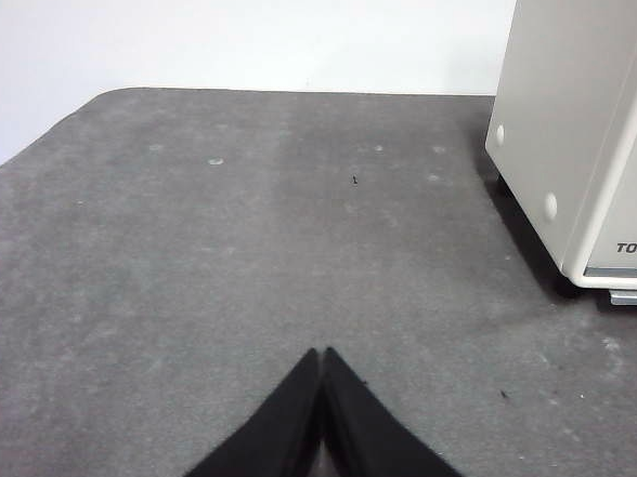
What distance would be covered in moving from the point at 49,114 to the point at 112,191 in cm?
38.8

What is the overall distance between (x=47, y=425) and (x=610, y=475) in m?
0.27

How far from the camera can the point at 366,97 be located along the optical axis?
0.69 m

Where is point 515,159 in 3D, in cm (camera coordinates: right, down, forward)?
(15.4, -6.2, 38.6)

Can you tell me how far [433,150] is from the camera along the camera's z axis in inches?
21.27

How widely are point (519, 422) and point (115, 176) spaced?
0.40 meters

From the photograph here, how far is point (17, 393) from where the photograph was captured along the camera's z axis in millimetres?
260

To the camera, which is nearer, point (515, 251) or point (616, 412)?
point (616, 412)

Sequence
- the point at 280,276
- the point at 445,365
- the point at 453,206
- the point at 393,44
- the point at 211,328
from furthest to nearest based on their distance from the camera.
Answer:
the point at 393,44 > the point at 453,206 > the point at 280,276 > the point at 211,328 > the point at 445,365

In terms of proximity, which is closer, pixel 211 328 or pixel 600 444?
pixel 600 444

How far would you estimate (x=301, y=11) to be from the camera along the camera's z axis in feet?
2.13

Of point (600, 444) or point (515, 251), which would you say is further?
point (515, 251)

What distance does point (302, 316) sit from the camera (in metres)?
0.31

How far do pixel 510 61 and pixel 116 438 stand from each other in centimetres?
38.7

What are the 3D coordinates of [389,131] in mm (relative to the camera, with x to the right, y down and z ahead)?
(84, -128, 586)

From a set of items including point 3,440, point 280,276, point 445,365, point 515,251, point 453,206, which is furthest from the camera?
point 453,206

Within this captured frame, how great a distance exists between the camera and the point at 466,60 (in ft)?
2.22

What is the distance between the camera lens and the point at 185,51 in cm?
68.6

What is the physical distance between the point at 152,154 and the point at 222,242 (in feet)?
0.64

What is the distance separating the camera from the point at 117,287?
33.5cm

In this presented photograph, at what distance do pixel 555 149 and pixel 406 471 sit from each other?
300 millimetres

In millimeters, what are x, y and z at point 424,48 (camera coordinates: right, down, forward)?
(143, -258, 670)

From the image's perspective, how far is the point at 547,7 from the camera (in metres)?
0.34
